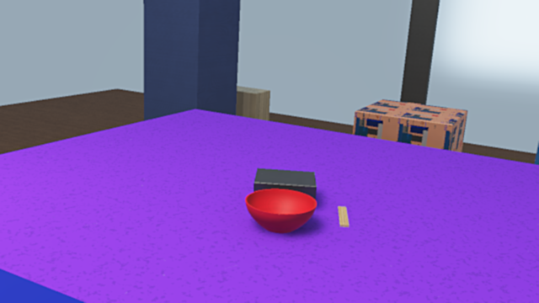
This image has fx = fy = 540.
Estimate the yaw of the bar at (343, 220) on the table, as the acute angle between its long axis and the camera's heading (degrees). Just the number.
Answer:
4
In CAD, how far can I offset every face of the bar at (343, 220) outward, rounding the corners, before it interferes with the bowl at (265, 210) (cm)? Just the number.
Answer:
4.5
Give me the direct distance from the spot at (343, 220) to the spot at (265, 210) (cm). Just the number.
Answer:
10.7
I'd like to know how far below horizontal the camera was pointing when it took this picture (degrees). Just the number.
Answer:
15
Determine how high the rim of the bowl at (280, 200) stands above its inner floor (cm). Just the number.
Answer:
3.0
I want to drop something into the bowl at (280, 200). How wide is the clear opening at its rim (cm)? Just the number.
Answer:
9.0
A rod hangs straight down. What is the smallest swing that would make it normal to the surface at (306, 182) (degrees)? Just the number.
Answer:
1
